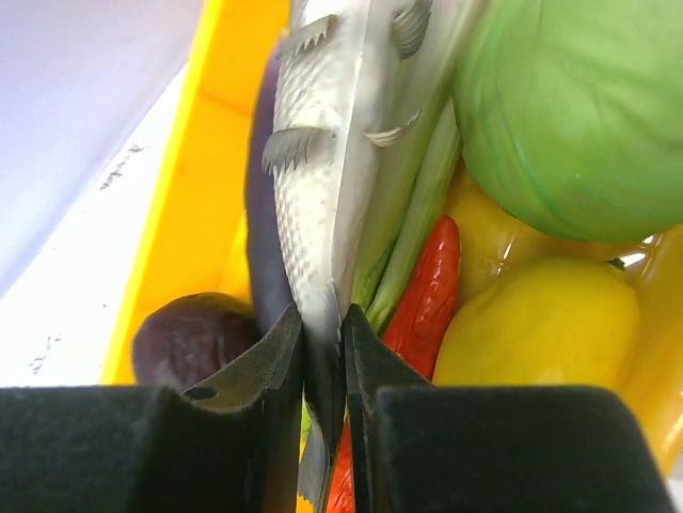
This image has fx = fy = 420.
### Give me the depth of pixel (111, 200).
34.7 cm

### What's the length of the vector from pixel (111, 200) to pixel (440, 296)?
29.8 cm

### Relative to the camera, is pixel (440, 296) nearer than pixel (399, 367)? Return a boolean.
false

